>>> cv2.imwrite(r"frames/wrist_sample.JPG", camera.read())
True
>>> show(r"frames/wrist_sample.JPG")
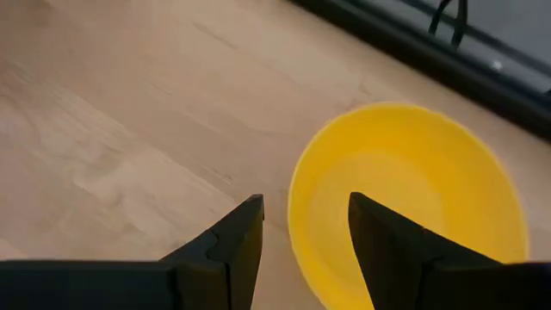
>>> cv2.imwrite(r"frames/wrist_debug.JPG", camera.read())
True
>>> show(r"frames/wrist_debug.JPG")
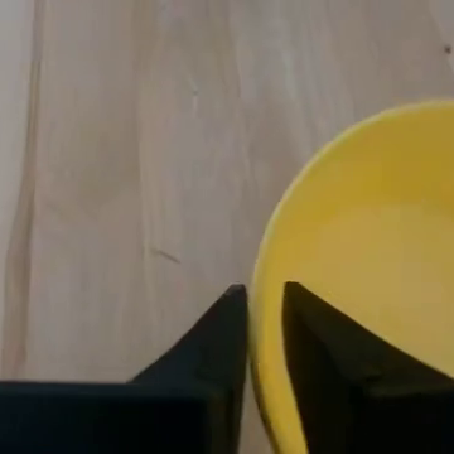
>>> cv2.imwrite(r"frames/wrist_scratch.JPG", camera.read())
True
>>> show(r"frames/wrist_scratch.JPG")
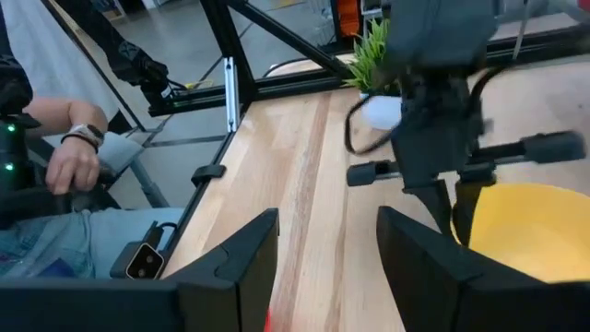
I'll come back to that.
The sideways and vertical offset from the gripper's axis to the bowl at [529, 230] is 8 inches right and 4 inches down.
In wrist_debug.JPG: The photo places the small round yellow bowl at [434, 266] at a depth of 5 inches.
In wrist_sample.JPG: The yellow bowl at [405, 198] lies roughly 5 inches from the fingertips.
